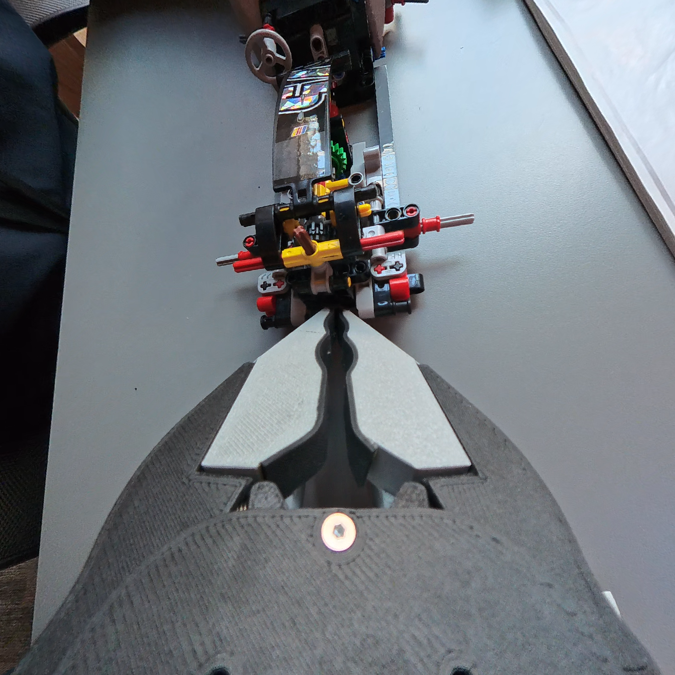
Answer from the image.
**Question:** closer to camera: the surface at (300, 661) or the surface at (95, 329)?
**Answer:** the surface at (300, 661)

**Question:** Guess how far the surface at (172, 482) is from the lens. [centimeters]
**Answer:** 6.1 cm

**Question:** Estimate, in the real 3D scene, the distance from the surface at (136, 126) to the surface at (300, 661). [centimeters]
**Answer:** 33.2 cm

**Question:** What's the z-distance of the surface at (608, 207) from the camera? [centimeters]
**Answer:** 13.5 cm

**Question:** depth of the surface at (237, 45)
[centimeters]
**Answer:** 22.6 cm

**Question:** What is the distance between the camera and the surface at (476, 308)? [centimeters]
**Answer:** 13.9 cm

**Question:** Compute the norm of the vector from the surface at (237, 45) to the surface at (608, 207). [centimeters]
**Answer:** 28.5 cm

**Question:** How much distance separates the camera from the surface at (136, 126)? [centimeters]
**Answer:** 23.2 cm

